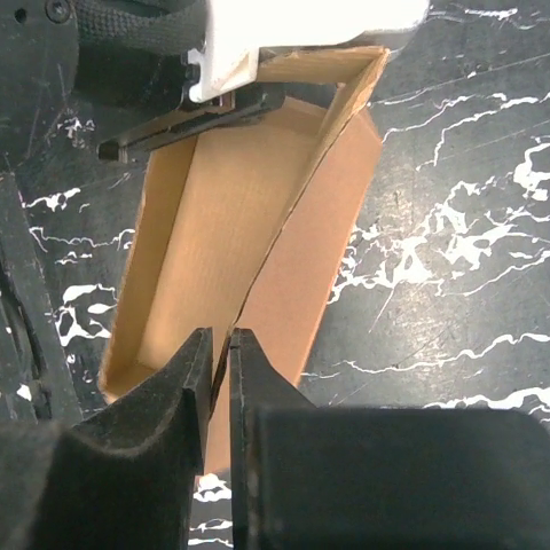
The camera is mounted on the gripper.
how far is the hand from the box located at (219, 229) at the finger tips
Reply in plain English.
It measures 11.9 cm.

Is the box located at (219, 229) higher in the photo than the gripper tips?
Yes.

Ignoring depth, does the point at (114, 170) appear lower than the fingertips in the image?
No.

